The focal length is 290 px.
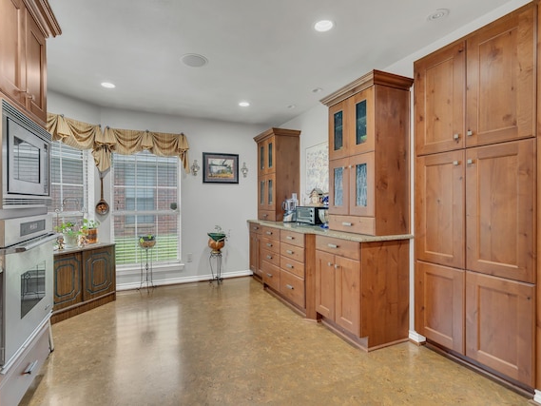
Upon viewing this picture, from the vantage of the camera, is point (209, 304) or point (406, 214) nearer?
point (406, 214)

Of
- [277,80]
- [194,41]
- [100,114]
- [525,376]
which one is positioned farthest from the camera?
[100,114]

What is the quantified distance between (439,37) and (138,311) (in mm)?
4120

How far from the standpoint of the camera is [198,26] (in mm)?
2227

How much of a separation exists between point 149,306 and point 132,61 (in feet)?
9.17

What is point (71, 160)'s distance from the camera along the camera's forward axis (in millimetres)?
3733

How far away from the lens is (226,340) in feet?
8.86

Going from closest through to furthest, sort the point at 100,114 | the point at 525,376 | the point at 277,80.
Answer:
the point at 525,376, the point at 277,80, the point at 100,114

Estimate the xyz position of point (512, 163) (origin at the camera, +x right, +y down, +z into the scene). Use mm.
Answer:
(1624, -270, 2012)

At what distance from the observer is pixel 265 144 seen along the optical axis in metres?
4.76

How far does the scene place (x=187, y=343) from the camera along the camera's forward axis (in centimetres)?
264

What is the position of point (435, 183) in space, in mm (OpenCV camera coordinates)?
(1396, -169, 2502)

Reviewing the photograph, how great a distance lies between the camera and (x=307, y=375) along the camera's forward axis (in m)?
2.19

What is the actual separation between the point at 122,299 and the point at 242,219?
2.20 m

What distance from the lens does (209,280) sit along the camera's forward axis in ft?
15.5

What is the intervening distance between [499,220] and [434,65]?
137 centimetres

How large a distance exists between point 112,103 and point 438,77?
12.7 feet

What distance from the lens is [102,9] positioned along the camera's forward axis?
2.01m

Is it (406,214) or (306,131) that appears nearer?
(406,214)

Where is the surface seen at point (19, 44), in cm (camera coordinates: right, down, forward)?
(-143, -91, 160)

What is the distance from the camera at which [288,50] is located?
8.65 feet

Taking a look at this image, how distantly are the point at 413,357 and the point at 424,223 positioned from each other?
1.13 m

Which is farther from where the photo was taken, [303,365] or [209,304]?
[209,304]
